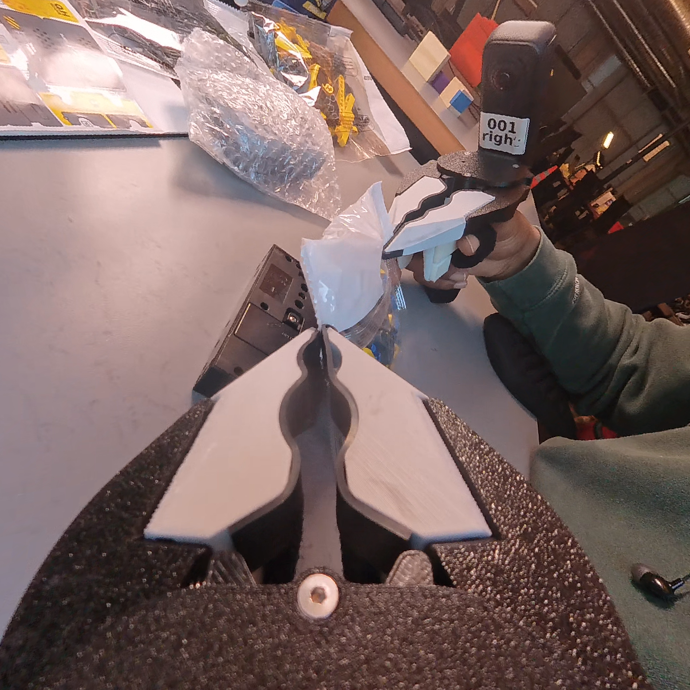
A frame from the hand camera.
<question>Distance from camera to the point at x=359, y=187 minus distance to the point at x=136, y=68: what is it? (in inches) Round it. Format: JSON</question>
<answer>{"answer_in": 6}</answer>
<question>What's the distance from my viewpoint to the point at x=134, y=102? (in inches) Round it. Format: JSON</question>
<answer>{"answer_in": 9}</answer>
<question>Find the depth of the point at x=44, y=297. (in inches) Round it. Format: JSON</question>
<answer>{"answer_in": 6}</answer>
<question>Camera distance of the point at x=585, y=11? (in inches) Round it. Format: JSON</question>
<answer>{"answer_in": 201}</answer>
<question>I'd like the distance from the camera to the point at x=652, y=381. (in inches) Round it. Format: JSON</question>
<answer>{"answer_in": 15}</answer>
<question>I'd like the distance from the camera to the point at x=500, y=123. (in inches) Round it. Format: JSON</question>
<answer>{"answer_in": 12}</answer>
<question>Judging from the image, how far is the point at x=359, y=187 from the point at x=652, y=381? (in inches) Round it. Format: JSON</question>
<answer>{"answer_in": 15}</answer>
